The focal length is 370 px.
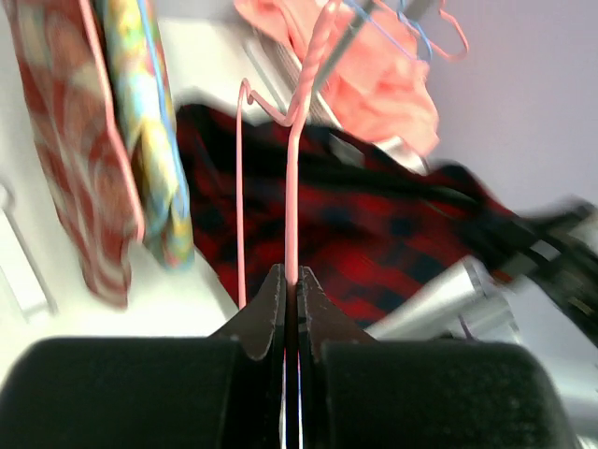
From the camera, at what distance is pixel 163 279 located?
562 mm

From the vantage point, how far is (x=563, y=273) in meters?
0.330

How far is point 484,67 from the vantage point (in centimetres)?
79.6

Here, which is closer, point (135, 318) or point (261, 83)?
point (135, 318)

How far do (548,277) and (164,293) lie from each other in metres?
0.495

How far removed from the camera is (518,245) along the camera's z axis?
36.9 cm

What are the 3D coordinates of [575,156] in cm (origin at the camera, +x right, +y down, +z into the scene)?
(52.6, -13.6, 68.9)

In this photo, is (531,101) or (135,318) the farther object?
(531,101)

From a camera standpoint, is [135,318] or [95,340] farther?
[135,318]

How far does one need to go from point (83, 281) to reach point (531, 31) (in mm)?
911

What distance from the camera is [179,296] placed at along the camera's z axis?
1.854 feet

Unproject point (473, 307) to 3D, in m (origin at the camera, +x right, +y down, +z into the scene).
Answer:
(0.389, 0.179, 0.815)

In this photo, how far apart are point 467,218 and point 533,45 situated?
0.528m

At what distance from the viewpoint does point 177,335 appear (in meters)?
0.547

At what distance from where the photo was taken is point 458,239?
0.424 m

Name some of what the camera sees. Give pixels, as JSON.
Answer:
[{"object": "pink wire hanger", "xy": [290, 206]}]

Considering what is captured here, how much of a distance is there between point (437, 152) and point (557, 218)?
2.091 feet

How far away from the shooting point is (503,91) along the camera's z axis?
77.3 centimetres
